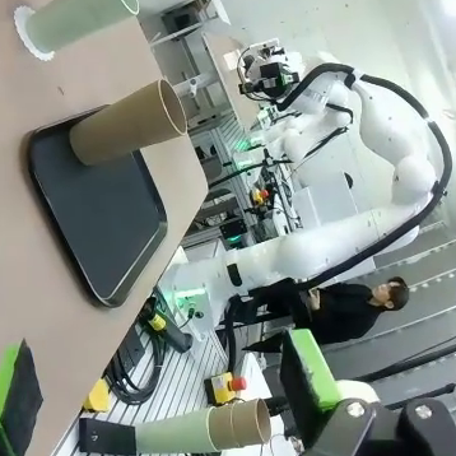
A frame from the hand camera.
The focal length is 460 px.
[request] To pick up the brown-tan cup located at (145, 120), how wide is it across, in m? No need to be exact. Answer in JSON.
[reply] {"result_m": 0.07}
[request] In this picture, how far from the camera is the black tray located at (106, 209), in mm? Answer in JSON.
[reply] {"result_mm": 690}
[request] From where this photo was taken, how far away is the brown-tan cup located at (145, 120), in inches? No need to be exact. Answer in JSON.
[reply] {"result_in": 24}
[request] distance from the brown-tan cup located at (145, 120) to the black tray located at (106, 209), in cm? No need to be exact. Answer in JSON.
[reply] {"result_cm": 16}
